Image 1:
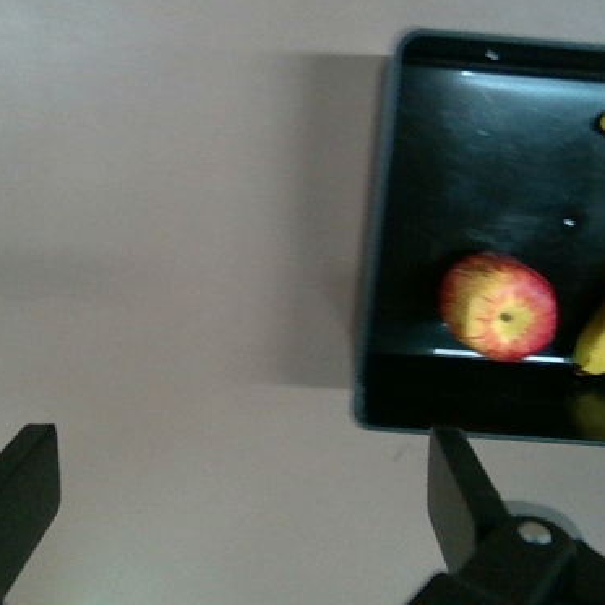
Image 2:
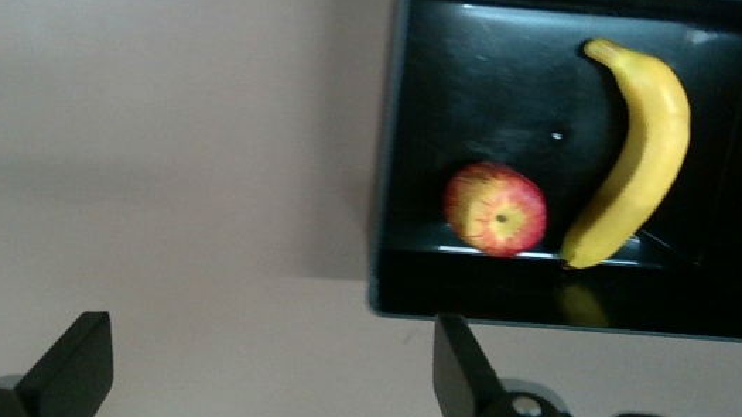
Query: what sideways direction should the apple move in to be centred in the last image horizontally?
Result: Left.
